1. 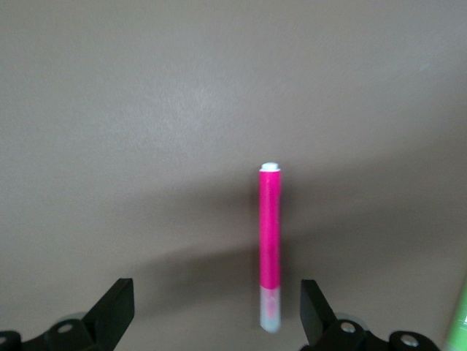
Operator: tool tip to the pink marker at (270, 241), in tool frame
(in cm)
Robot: 3.6 cm right, 1.1 cm up and 5.0 cm forward
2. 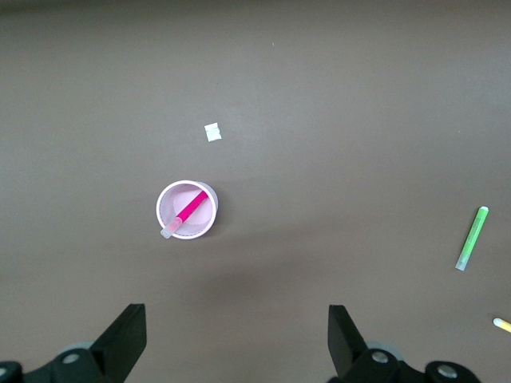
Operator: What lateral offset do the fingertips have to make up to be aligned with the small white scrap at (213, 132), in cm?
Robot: 7.0 cm left
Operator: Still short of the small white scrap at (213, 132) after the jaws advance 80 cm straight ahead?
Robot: nope
